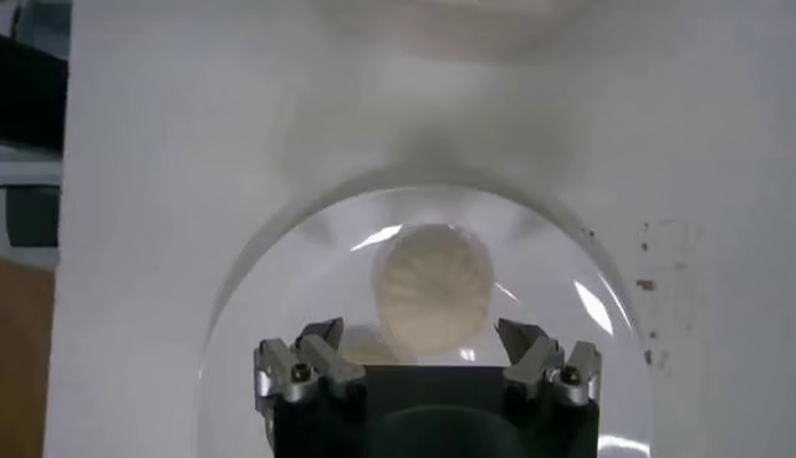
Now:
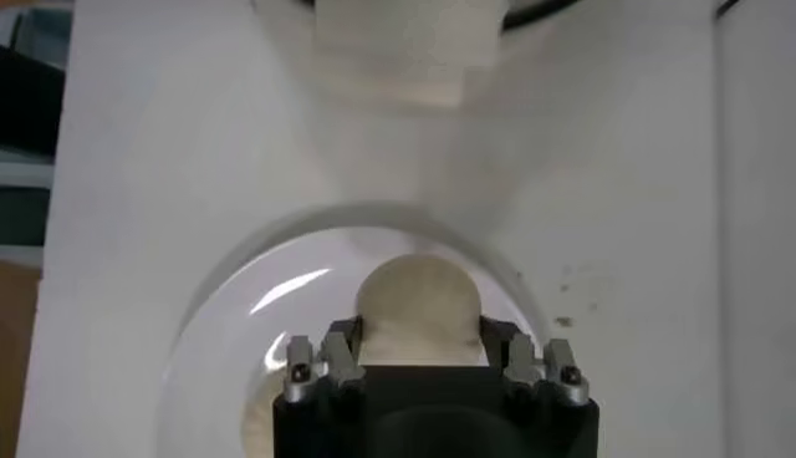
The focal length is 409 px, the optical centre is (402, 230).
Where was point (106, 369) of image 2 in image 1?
[126, 369]
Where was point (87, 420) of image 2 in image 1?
[109, 432]
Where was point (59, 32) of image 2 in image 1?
[57, 18]
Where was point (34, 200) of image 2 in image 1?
[43, 198]
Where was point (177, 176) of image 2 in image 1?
[193, 125]
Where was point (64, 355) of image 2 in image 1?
[74, 355]
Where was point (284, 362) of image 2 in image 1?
hidden
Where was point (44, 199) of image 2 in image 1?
[56, 194]
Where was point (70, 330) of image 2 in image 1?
[79, 324]
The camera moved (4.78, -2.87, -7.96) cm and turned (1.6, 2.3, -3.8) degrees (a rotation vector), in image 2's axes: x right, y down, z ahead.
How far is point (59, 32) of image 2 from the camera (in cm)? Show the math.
Match in image 1: (57, 18)
Lens distortion: small
Corrected for the turn = (57, 18) rotated by (-1.6, -2.3, 3.8) degrees = (48, 2)
Parallax in y = 2 - 32 = -30 px
Pixels from centre = 2 - 230 = -228 px
Depth = (focal length × move down - pixels from centre × move ahead) / parallax = (409 × (-2.87) - (-228) × (-7.96)) / (-30) = (-1173.83 - 1814.88) / (-30) = -2988.71 / (-30) = 99.6 cm
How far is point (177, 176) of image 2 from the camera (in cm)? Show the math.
Match in image 1: (193, 125)
Lens distortion: small
Corrected for the turn = (193, 125) rotated by (-1.6, -2.3, 3.8) degrees = (181, 121)
Parallax in y = 121 - 176 = -55 px
Pixels from centre = 121 - 230 = -109 px
Depth = (focal length × move down - pixels from centre × move ahead) / parallax = (409 × (-2.87) - (-109) × (-7.96)) / (-55) = (-1173.83 - 867.64) / (-55) = -2041.47 / (-55) = 37.1 cm
